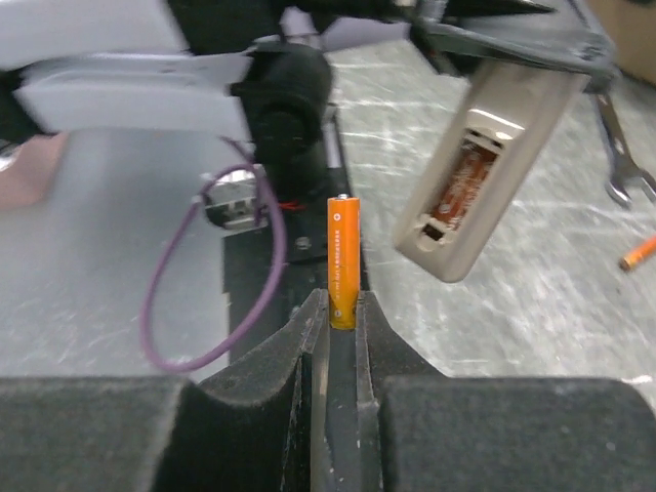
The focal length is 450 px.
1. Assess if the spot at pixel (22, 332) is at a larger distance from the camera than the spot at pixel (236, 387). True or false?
True
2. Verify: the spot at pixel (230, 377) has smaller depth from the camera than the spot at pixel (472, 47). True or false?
True
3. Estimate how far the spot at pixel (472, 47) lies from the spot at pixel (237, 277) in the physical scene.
About 29.0cm
